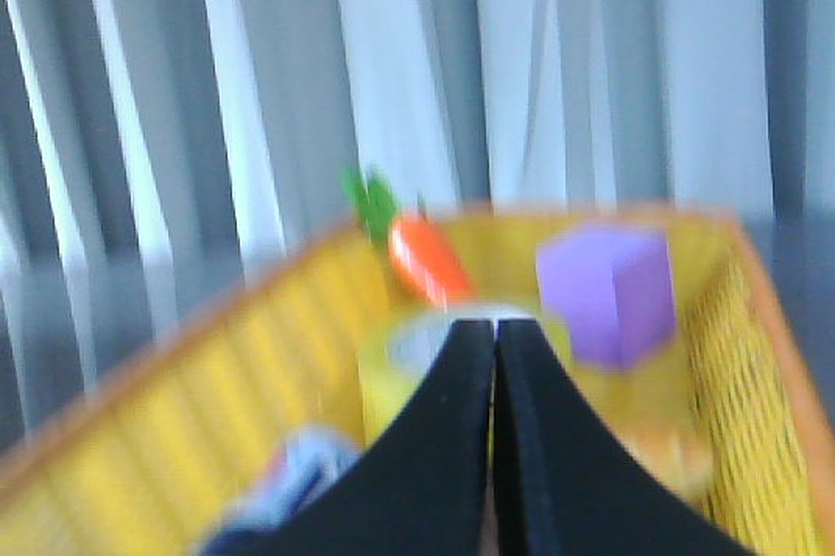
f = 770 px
Input: In the hand cam, gripper up or down to aim squarely at the yellow basket at [119, 486]?
Output: Down in the wrist-cam view.
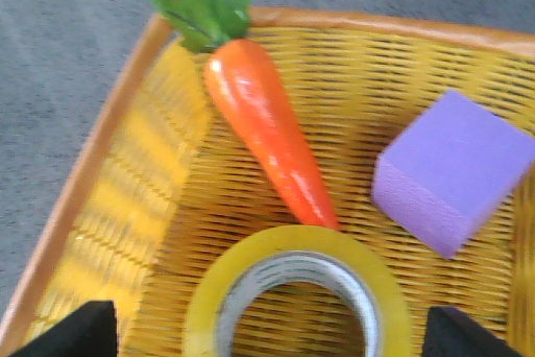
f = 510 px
Input: In the hand cam, gripper up or down to aim squarely at the carrot at [244, 84]?
Output: Up in the wrist-cam view.
